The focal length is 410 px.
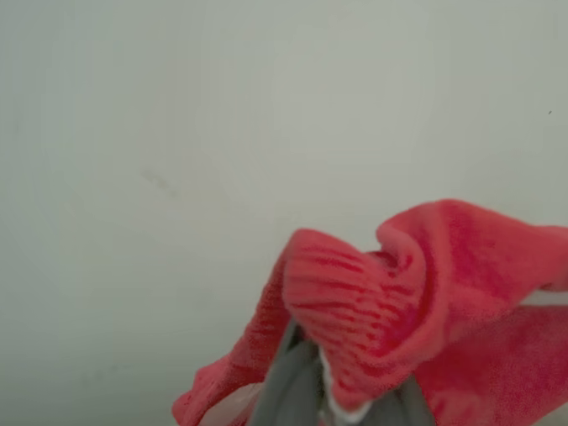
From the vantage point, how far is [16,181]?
279mm

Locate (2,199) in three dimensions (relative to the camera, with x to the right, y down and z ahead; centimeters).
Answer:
(-18.3, -0.9, 28.1)

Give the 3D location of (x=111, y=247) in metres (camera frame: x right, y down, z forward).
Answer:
(-0.130, 0.026, 0.322)

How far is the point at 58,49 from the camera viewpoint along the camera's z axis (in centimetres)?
24.7

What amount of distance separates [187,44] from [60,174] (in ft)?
0.40

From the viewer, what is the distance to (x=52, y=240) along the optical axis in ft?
1.00

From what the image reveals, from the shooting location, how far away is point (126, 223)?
31.7cm

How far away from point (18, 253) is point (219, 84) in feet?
0.61

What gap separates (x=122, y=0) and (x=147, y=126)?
79mm

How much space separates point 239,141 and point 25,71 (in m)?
0.14

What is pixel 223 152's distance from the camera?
0.32 m

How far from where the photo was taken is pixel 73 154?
0.28m

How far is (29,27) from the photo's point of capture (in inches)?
9.31

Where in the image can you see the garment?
(504, 285)

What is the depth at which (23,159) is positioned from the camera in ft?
0.90
